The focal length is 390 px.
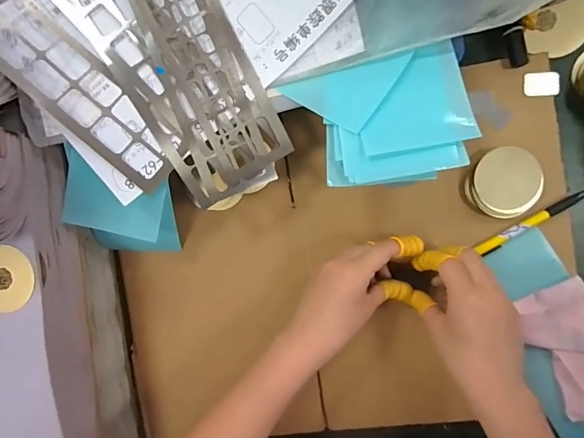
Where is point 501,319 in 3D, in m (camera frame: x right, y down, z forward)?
(0.171, 0.083, 0.336)

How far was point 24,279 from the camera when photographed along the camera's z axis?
33.1 cm

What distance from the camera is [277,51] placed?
355 millimetres

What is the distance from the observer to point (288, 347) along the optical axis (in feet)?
1.166

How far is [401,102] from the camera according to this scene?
340mm

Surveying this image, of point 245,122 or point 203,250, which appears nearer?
point 245,122

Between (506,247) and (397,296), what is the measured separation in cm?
13.3

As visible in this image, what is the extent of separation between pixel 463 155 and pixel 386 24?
0.128 m

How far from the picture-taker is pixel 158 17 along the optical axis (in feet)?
1.149

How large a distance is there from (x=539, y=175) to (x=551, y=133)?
0.046 m

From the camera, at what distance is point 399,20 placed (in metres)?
0.339

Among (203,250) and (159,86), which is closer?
(159,86)

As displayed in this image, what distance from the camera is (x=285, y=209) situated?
0.427 meters

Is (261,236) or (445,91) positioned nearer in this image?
(445,91)

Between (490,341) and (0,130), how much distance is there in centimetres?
43.3

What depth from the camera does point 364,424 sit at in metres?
0.435

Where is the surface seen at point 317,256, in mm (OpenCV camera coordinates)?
(26, 41, 435)

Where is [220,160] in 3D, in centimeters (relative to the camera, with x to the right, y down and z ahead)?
(-6.8, -5.4, 35.8)

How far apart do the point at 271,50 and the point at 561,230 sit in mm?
333

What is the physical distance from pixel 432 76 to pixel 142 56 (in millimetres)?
257

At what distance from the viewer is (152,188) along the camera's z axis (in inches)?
14.01
